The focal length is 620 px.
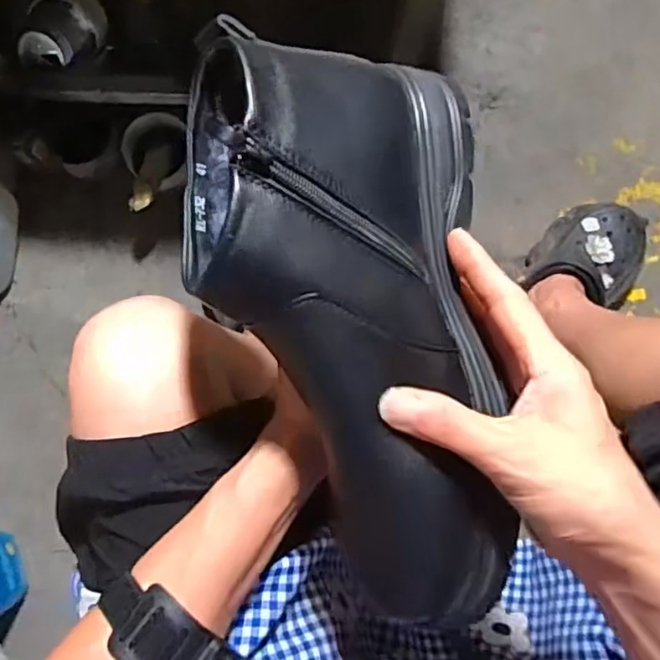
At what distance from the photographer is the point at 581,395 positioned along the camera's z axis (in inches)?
10.88

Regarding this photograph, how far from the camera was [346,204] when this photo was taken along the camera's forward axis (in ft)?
0.895

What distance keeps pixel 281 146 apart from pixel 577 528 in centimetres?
19.1

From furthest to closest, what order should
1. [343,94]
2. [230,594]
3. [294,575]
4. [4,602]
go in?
1. [4,602]
2. [294,575]
3. [230,594]
4. [343,94]

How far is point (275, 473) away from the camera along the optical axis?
32.4 centimetres

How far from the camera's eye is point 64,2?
669mm

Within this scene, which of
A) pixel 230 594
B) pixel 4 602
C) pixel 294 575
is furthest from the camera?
pixel 4 602

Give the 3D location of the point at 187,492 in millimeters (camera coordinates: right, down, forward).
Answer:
(-78, 86, 330)

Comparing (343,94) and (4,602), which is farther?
(4,602)

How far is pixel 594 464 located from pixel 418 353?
0.261 feet

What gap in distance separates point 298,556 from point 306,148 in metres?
0.236

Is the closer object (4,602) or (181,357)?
(181,357)

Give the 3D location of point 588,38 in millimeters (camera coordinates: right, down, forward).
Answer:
(325, -377, 834)

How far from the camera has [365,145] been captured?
28.7 cm

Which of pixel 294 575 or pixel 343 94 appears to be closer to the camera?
pixel 343 94

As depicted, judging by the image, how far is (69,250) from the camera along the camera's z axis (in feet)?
2.526

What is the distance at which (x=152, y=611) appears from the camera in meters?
0.293

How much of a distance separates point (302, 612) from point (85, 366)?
0.201 metres

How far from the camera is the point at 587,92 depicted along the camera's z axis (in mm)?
848

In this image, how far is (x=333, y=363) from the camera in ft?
0.902

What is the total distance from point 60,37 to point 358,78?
0.535m

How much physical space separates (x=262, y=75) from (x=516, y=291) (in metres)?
0.148

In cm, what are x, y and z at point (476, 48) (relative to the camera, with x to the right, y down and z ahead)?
(18.6, -37.0, 82.8)
